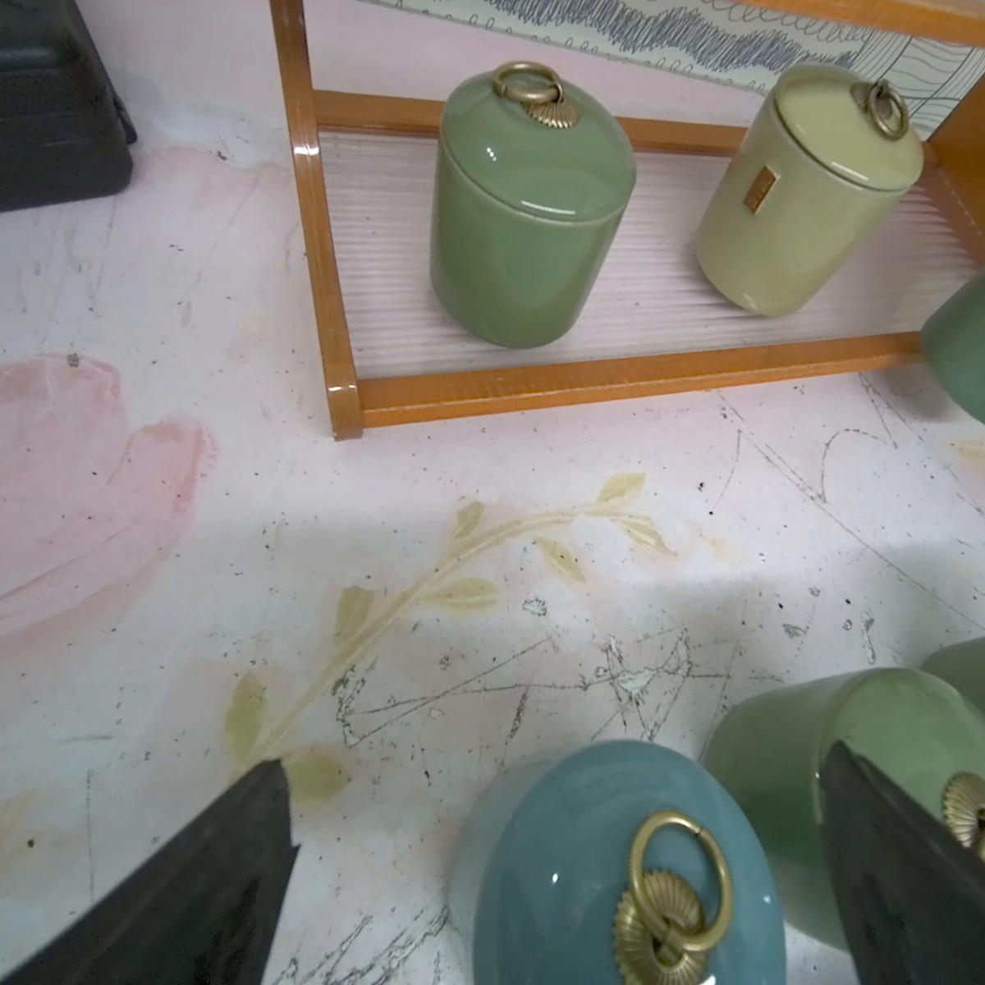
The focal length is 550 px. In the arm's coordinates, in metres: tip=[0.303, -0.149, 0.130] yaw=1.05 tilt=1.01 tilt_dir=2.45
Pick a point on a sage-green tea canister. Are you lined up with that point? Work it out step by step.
Sage-green tea canister: at (535, 176)
Spot straight below the gripper: (515, 798)
Error right in the image ≈ -0.006 m (measured in the arm's xy plane; from this camera angle, the point appears right of the landing spot)
Error up in the image ≈ 0.177 m
Image right, in the arm's axes = (cos(yaw), sin(yaw)) = (cos(1.05), sin(1.05)) = (0.498, 0.867)
Image up, in the arm's axes = (-sin(yaw), cos(yaw)) = (-0.867, 0.498)
Move = error right × image right + error up × image up = -0.006 × (0.498, 0.867) + 0.177 × (-0.867, 0.498) = (-0.156, 0.083) m
New position = tip + move = (0.303, -0.149) + (-0.156, 0.083) = (0.147, -0.066) m
Length of the move = √((-0.156)² + 0.083²) = 0.177 m
Lined up (within 0.02 m)? 0.177 ≥ 0.02, so no
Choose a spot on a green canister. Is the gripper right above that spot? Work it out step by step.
Green canister: at (902, 720)
Spot straight below the gripper: (515, 798)
Error right in the image ≈ 0.111 m
Error up in the image ≈ 0.019 m
Image right, in the arm's axes = (cos(yaw), sin(yaw)) = (cos(1.05), sin(1.05)) = (0.498, 0.867)
Image up, in the arm's axes = (-sin(yaw), cos(yaw)) = (-0.867, 0.498)
Move = error right × image right + error up × image up = 0.111 × (0.498, 0.867) + 0.019 × (-0.867, 0.498) = (0.039, 0.106) m
New position = tip + move = (0.303, -0.149) + (0.039, 0.106) = (0.342, -0.043) m
Length of the move = √(0.039² + 0.106²) = 0.113 m
Lined up (within 0.02 m)? 0.113 ≥ 0.02, so no
